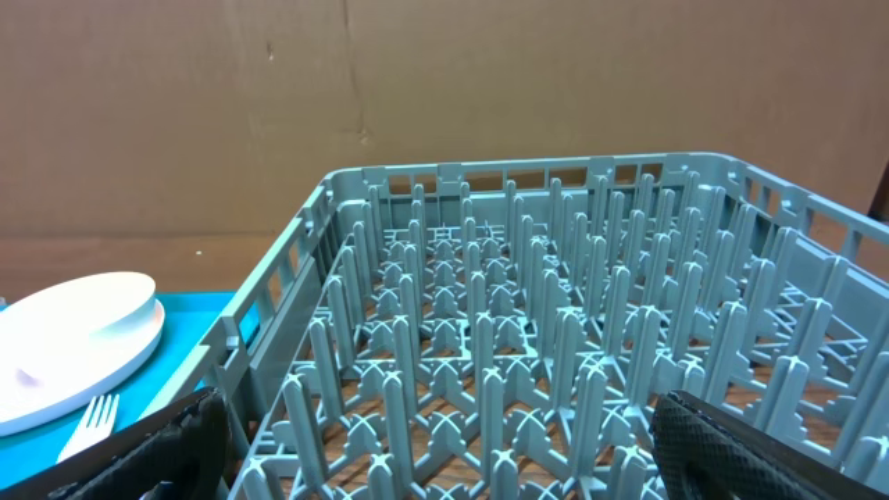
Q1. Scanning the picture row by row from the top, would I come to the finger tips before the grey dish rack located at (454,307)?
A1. No

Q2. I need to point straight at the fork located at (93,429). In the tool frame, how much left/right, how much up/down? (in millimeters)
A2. Left: 249 millimeters; down: 180 millimeters

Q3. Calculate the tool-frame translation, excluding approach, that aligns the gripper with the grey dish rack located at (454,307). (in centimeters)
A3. Right: 1.2 centimeters; down: 15.8 centimeters

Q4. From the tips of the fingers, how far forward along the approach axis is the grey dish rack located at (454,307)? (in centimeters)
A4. Approx. 29.3 centimeters

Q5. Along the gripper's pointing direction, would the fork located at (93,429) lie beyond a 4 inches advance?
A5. Yes

